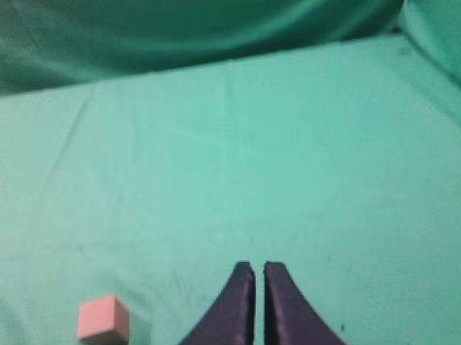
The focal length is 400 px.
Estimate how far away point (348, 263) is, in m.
0.344
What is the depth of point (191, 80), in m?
0.599
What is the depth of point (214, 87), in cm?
57.3
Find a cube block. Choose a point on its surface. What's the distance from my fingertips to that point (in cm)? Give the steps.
Where the fingertips would meet: at (256, 261), depth ≈ 12.1 cm
Cube block: at (103, 320), depth ≈ 31.8 cm
Forward = object depth - fingertip depth = 31.8 - 12.1 = 19.7 cm
Right of the fingertips ≈ -12.3 cm
Down from the fingertips ≈ 8.7 cm
Total distance = √(forward² + right² + down²) = √(19.7² + (-12.3)² + 8.7²) = 24.8 cm
